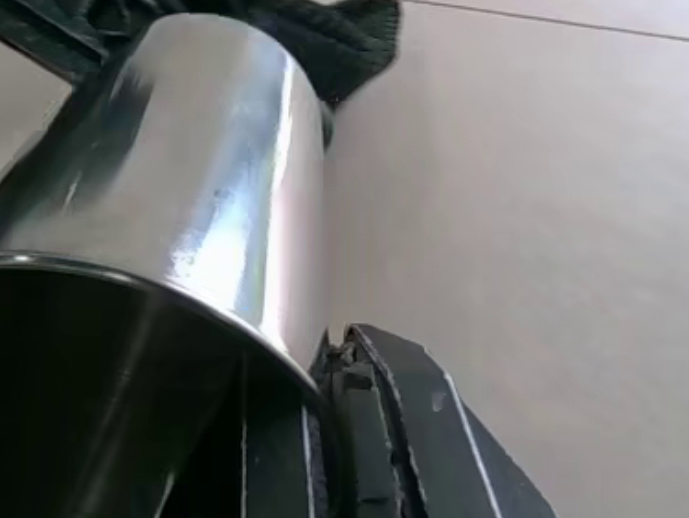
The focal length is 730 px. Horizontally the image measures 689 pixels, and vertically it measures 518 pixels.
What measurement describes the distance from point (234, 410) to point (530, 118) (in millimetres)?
182

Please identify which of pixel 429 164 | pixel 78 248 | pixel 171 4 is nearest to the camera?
pixel 78 248

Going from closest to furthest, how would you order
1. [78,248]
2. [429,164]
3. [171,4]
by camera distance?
1. [78,248]
2. [171,4]
3. [429,164]

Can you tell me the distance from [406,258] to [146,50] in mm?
102

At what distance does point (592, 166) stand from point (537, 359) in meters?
0.070

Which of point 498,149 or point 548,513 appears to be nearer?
point 548,513

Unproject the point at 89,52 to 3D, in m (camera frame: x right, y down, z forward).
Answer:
(-0.052, -0.043, 0.145)

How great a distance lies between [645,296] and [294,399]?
0.130m

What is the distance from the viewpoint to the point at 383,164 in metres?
0.220

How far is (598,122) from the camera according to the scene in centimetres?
22.7

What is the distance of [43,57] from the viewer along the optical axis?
14.8cm

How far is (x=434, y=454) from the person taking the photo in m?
0.067

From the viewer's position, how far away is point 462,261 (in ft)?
0.627

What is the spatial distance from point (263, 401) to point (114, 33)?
103 mm

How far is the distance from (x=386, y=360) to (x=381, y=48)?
0.436ft

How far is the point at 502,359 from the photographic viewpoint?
0.559 feet

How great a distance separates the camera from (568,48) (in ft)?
0.840

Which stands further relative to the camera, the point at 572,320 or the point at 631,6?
the point at 631,6

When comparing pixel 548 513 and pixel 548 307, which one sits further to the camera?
pixel 548 307

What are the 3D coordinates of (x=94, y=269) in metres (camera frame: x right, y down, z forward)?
(-0.023, 0.001, 0.065)

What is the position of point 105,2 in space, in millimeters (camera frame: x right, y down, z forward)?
(-49, -53, 145)

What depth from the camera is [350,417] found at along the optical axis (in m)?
0.073

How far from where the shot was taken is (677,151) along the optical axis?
0.706 ft
